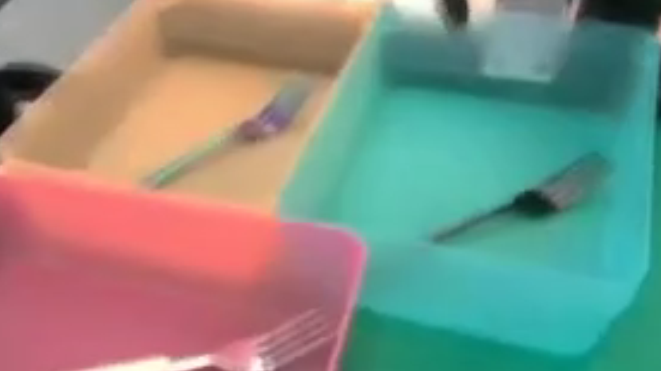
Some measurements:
I want to know how far pixel (628, 25) is from pixel (17, 269). Give it in cm. Just the number.
Answer: 44.2
What is the distance between the camera and pixel (389, 94)? Give it in cm. Just the number.
Answer: 63.5
Need the farther of pixel (631, 13) and pixel (532, 329) from the camera.
Answer: pixel (631, 13)
